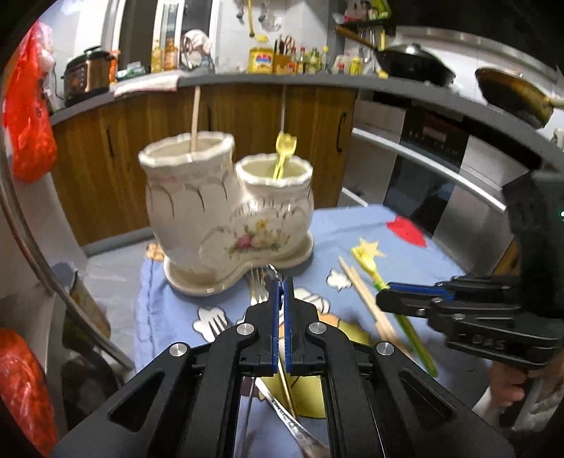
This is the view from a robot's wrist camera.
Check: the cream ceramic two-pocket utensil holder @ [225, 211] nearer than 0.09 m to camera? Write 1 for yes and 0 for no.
0
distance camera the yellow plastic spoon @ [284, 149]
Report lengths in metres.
About 0.239 m from the camera.
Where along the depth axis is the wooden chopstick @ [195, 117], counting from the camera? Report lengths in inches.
About 7.2 in.
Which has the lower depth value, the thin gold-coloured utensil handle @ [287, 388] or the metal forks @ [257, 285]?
The thin gold-coloured utensil handle is closer to the camera.
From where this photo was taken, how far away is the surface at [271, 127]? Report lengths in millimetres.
It's about 1008 mm away.
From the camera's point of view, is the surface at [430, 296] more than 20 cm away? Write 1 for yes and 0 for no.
0
